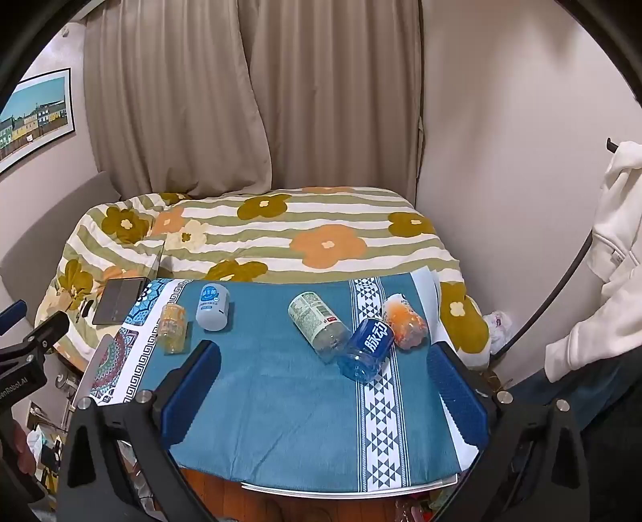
Is the blue cup at (366, 348) nearer than 30 inches to the camera or not? Return a boolean.
True
The blue label at (210, 294) and the blue cup at (366, 348): distance? [inches] Reply in plain English.
Approximately 11.3 inches.
What's the range from the camera to the orange cup at (403, 321)? [inches] Reply in plain English.
Approximately 14.3 inches.
Range to the blue-clothed table at (289, 422)? [inches] Reply in plain English.
Depth: 11.9 inches.
What's the camera's distance to the yellow cup at (173, 328)? [inches] Reply in plain English.
Roughly 14.7 inches.
Point (266, 173) or point (434, 307): which one is nearer the camera? Reply in plain English.
Point (434, 307) is closer.
From where the camera stands, is point (218, 105) or point (318, 321) closer? Reply in plain English.
The closer one is point (318, 321).
